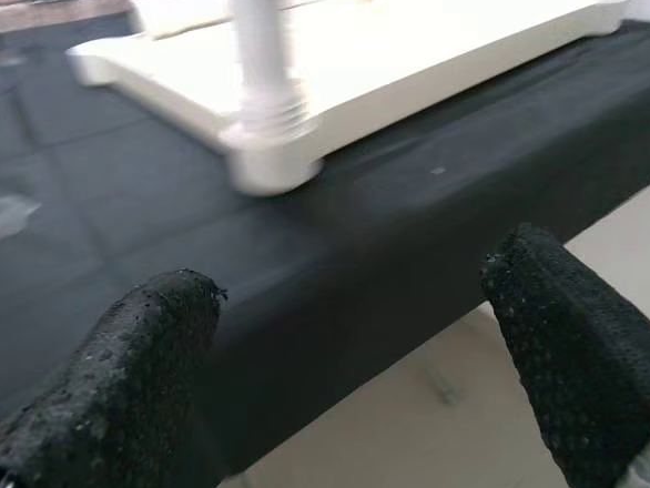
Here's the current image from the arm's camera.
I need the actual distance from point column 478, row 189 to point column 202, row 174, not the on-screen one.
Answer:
0.165 m
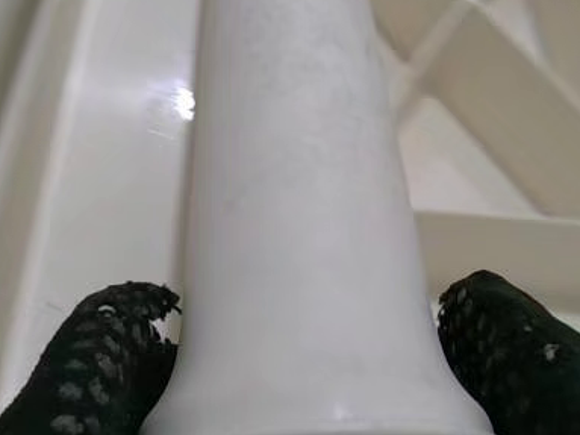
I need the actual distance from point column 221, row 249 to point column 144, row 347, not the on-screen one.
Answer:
0.017 m
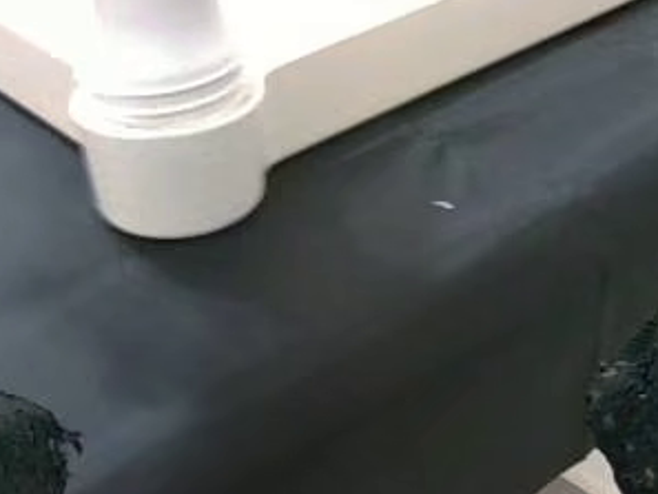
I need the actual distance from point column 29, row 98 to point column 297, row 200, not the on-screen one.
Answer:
0.121 m
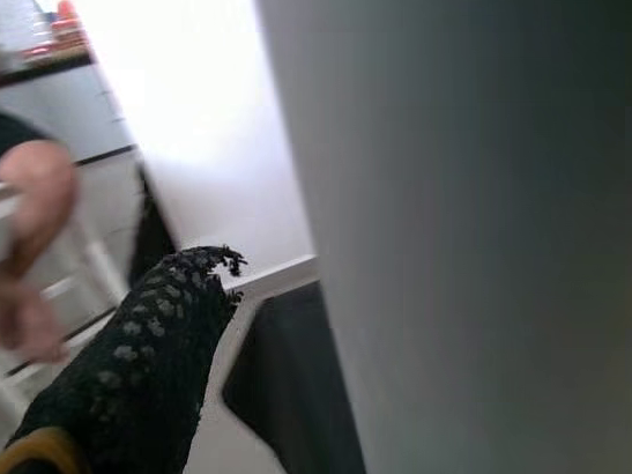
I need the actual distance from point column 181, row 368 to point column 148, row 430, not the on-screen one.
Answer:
0.010 m
